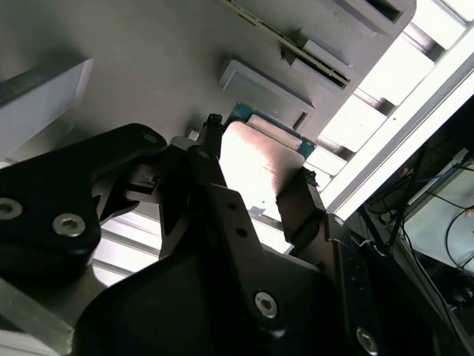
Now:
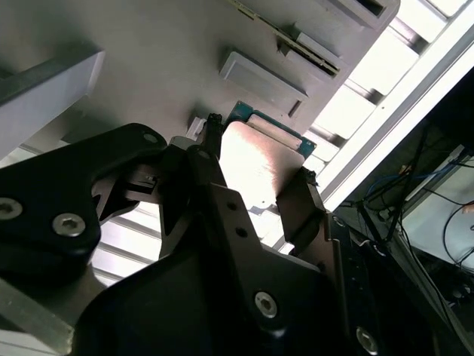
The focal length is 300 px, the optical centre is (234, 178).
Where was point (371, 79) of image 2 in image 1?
[381, 88]
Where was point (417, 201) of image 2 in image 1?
[419, 205]
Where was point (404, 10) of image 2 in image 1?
[419, 14]
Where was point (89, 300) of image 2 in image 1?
on the gripper
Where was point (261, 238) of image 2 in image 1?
hidden
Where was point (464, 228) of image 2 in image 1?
[467, 231]
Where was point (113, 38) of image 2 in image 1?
[101, 45]
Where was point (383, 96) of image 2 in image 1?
[395, 107]
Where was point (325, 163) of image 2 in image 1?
[332, 177]
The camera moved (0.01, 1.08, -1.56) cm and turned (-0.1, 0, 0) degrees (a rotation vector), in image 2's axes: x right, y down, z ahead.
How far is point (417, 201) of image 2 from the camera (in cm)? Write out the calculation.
Same point in image 1: (419, 205)
Lens distortion: small
Without the rotation = (419, 205) rotated by (0.1, 0, 0) degrees = (419, 204)
Shift in y = 204 - 201 = 3 px, too small to triangulate
Depth by eye ~ 117.1 cm
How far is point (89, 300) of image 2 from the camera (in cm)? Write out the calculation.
Same point in image 1: it moves with the camera, so can't triangulate
Depth by eye ~ 6.2 cm
